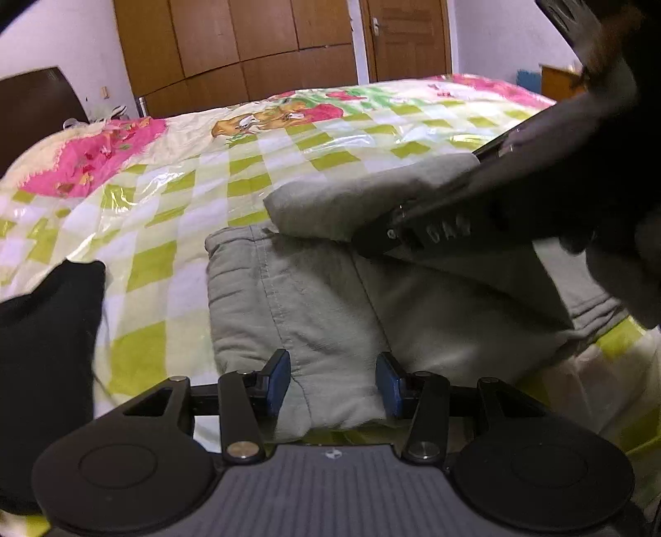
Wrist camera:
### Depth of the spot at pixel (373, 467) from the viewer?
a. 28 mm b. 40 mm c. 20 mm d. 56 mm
d.

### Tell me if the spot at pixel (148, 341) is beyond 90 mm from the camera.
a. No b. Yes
b.

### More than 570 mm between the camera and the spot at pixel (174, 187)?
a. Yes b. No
b.

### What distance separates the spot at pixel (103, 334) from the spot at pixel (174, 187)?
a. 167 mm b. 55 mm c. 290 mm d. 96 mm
c.

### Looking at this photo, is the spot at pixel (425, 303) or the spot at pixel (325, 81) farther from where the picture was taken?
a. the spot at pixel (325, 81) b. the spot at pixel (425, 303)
a.

